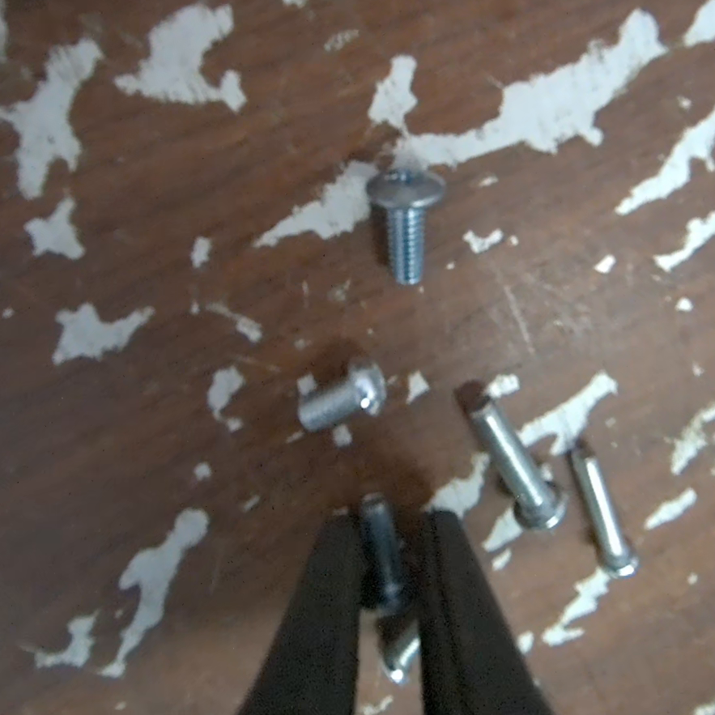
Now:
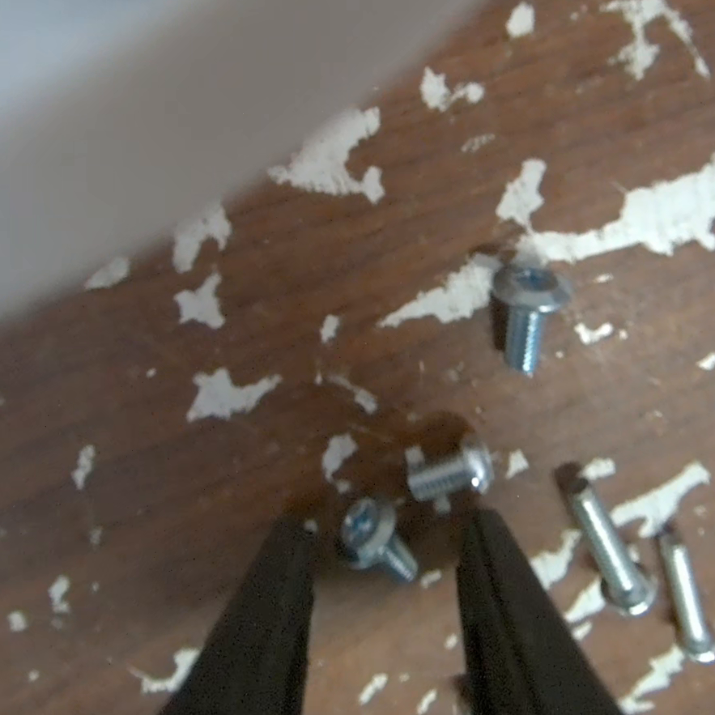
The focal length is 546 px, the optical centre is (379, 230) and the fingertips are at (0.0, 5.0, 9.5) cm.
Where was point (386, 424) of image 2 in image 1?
[273, 352]
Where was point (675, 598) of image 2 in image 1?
[593, 516]
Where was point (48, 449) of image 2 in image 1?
out of view
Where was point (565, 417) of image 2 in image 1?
[463, 332]
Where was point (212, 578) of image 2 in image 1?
[100, 535]
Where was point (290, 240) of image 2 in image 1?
[147, 157]
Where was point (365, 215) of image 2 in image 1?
[227, 125]
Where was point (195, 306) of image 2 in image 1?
[49, 236]
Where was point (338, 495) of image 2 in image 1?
[229, 434]
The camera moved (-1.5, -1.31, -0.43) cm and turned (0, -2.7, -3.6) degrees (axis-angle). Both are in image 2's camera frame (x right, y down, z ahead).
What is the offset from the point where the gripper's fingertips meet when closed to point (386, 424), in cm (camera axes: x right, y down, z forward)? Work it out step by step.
Same point in image 1: (273, 352)
Lens distortion: small
Without the rotation = (273, 352) rotated by (0, 2.7, 3.6) degrees = (292, 345)
Disparity in x = 292 − 386 = -94 px
Pixels from centre = 292 − 379 = -87 px
Depth = (focal length × move right − pixels from centre × move ahead) ÷ disparity = (546 × (-1.5) − (-87) × (-0.43)) ÷ (-94) = (-819 − 37.41) ÷ (-94) = -856.41 ÷ (-94) = 9.1 cm
Right of the camera ≈ 0.1 cm
Down from the camera ≈ 3.0 cm
From the fingertips = (right, down, depth) − fingertips = (0.1, 3.0, 9.1) − (0.0, 5.0, 9.5) = (0.1, -2.0, -0.4) cm
Between the fingers? no
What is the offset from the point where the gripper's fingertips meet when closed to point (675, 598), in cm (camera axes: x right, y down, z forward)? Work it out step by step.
Same point in image 1: (593, 516)
Lens distortion: small
Without the rotation = (593, 516) rotated by (0, 2.7, 3.6) degrees = (604, 535)
Disparity in x = 604 − 675 = -71 px
Pixels from centre = 604 − 379 = 225 px
Depth = (focal length × move right − pixels from centre × move ahead) ÷ disparity = (546 × (-1.5) − 225 × (-0.43)) ÷ (-71) = (-819 − (-96.75)) ÷ (-71) = -722.25 ÷ (-71) = 10.2 cm
Right of the camera ≈ 5.5 cm
Down from the camera ≈ 6.5 cm
From the fingertips = (right, down, depth) − fingertips = (5.5, 6.5, 10.2) − (0.0, 5.0, 9.5) = (5.5, 1.5, 0.7) cm
Between the fingers? no
